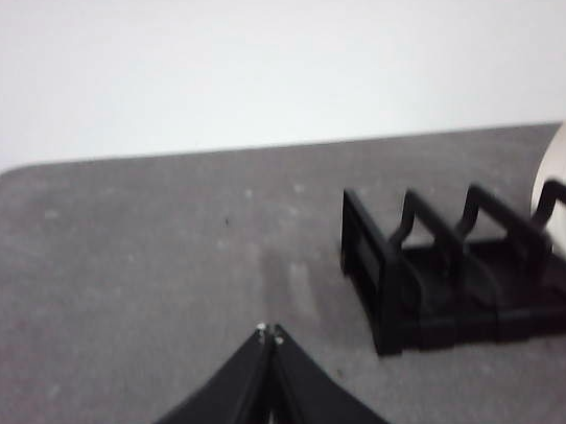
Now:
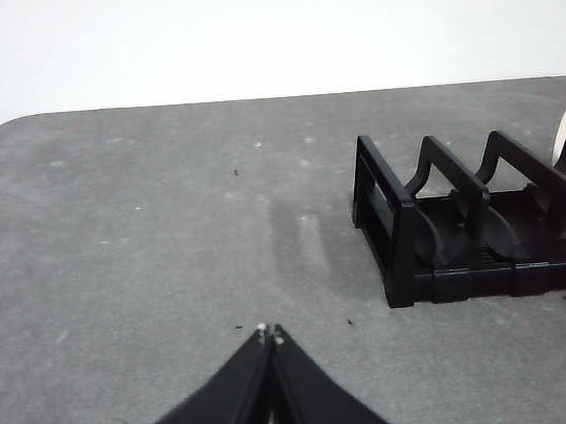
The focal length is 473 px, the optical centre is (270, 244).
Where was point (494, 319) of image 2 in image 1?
[480, 367]
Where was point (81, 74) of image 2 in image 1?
[77, 127]
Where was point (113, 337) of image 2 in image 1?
[104, 392]
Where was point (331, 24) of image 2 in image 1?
[317, 79]
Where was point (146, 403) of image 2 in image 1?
out of view
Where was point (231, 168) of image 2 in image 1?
[222, 217]
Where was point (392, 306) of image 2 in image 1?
[380, 355]
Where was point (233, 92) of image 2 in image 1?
[224, 142]
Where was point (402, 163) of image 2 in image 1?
[388, 212]
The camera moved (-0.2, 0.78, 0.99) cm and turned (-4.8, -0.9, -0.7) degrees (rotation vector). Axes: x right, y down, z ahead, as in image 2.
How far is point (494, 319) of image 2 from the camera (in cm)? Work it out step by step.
In image 1: (480, 367)
Lens distortion: small
Corrected for the turn = (480, 367) rotated by (4.8, 0.9, 0.7) degrees = (484, 329)
Parallax in x = 484 - 494 = -10 px
Pixels from centre = 484 - 270 = 214 px
Depth = (focal length · move right - pixels from centre · move ahead) / parallax = (473 · (-0.2) - 214 · 0.99) / (-10) = (-94.6 - 211.86) / (-10) = -306.46 / (-10) = 30.6 cm
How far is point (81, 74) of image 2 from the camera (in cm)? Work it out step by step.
In image 1: (77, 127)
Lens distortion: small
Corrected for the turn = (77, 127) rotated by (4.8, 0.9, 0.7) degrees = (83, 82)
Parallax in y = 82 - 74 = 8 px, too small to triangulate
Estimated depth ≈ 71.3 cm
